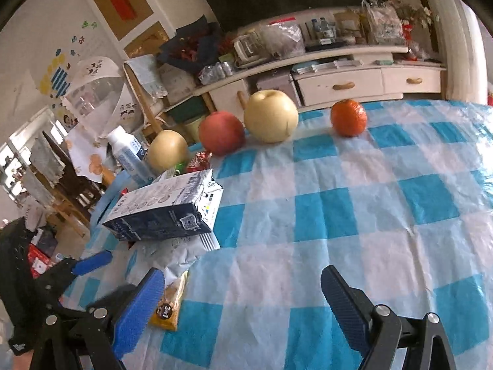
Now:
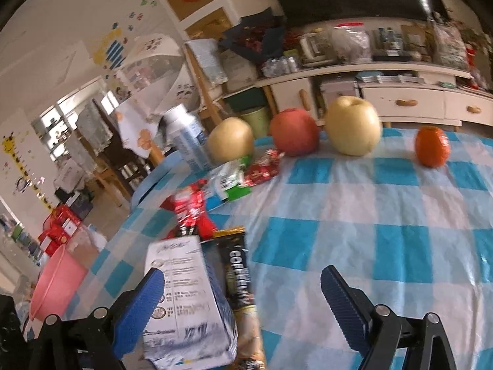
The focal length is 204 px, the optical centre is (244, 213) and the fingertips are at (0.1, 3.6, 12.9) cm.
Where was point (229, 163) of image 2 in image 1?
[166, 171]
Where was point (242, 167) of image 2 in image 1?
[176, 173]
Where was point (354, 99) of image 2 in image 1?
[269, 92]
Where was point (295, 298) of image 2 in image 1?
[229, 271]
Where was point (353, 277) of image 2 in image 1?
[277, 244]
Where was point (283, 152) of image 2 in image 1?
[212, 152]
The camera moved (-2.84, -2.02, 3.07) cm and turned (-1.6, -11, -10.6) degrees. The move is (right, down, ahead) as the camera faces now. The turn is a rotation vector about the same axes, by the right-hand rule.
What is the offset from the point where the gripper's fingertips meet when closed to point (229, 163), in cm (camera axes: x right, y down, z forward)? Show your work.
In image 1: (166, 171)
Lens distortion: too large to triangulate
Estimated depth ~ 30.7 cm
Right of the camera ~ -2.4 cm
Down from the camera ~ -7.7 cm
Offset = (right, down, depth) - fingertips = (-2.4, -7.7, 30.7) - (0.1, 3.6, 12.9) = (-2.5, -11.3, 17.8) cm
Between the fingers? no
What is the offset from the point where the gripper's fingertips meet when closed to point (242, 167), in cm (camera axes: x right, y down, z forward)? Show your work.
In image 1: (176, 173)
Lens distortion: too large to triangulate
Estimated depth ~ 27.6 cm
Right of the camera = (x - centre x) * depth / focal length = (242 - 244) * 27.6 / 204 = -0.3 cm
Down from the camera = (y - centre y) * depth / focal length = (167 - 213) * 27.6 / 204 = -6.2 cm
Offset = (right, down, depth) - fingertips = (-0.3, -6.2, 27.6) - (0.1, 3.6, 12.9) = (-0.4, -9.8, 14.7) cm
Between the fingers? no
